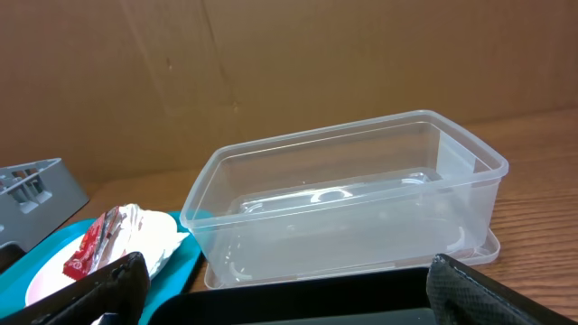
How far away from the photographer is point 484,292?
2.69 inches

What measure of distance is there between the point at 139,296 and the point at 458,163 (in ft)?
1.189

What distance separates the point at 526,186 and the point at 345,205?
29.3 cm

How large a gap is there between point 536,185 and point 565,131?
0.639ft

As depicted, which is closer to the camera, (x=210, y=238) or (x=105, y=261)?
(x=210, y=238)

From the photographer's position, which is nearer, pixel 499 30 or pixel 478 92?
pixel 499 30

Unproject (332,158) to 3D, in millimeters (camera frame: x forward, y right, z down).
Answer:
(442, 70, -4)

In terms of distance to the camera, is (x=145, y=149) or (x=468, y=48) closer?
(x=468, y=48)

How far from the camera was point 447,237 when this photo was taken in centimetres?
29.4

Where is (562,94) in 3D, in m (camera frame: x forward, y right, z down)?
(0.560, 0.531, -0.129)

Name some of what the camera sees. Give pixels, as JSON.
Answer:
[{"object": "clear tub", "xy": [352, 199]}]

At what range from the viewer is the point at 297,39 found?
54.0 cm

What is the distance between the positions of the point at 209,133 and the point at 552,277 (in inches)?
22.82

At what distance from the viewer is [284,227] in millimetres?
275

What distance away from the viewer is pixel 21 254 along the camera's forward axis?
0.476m

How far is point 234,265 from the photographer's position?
1.003ft

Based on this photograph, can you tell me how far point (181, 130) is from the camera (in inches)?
25.12

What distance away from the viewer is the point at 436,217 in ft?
0.914
